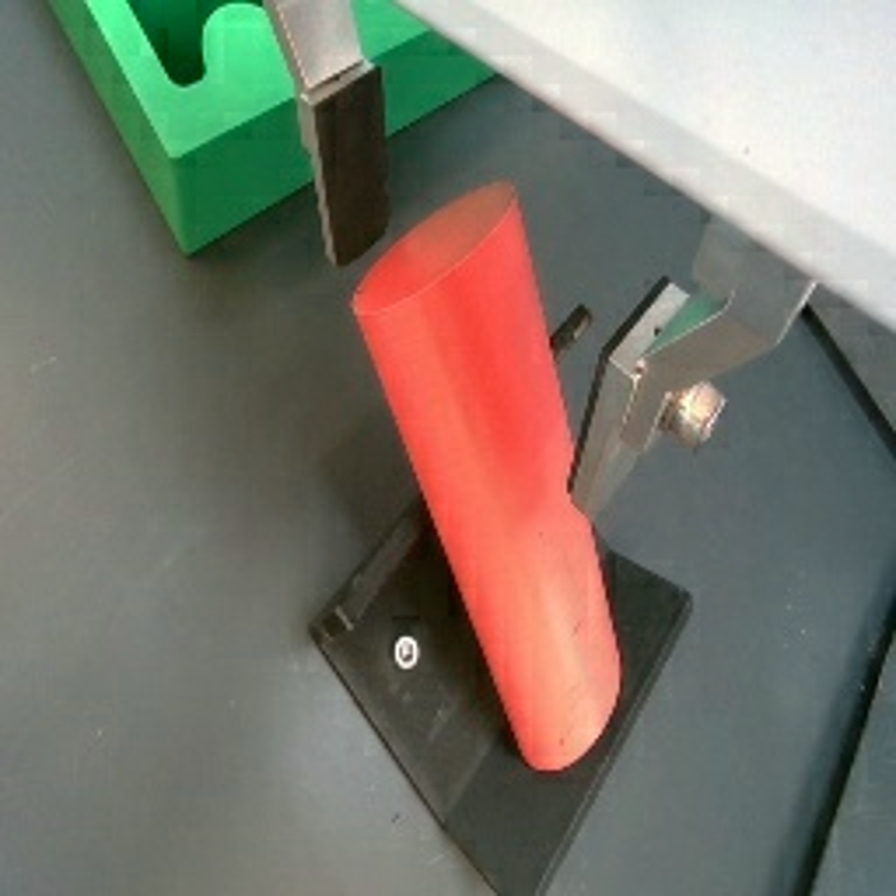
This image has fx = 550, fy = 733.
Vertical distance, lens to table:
22.5 cm
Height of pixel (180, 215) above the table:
2.2 cm
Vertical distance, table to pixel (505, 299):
11.5 cm
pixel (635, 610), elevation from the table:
2.4 cm
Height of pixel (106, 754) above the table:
0.0 cm
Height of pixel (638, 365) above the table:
14.5 cm
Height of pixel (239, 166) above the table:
3.2 cm
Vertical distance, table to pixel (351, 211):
9.2 cm
